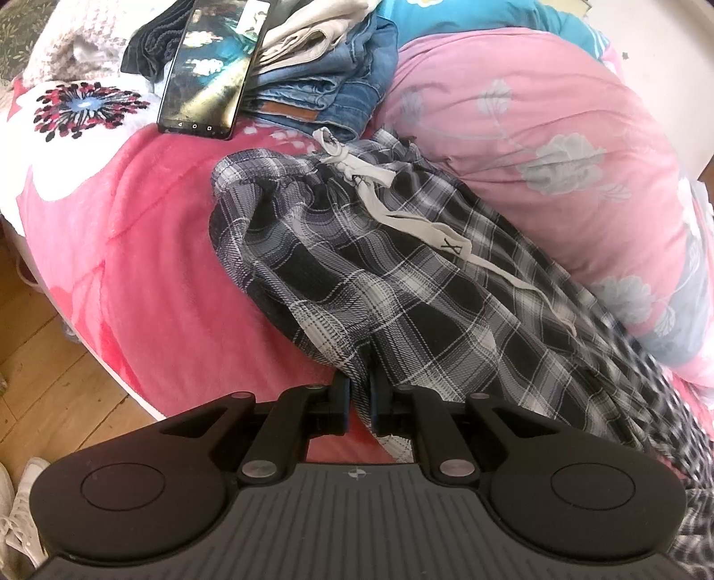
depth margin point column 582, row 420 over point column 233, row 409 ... 11 centimetres
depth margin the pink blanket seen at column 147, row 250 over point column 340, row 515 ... 11 centimetres
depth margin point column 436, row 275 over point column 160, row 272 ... 6 centimetres
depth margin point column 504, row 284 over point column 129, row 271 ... 11 centimetres
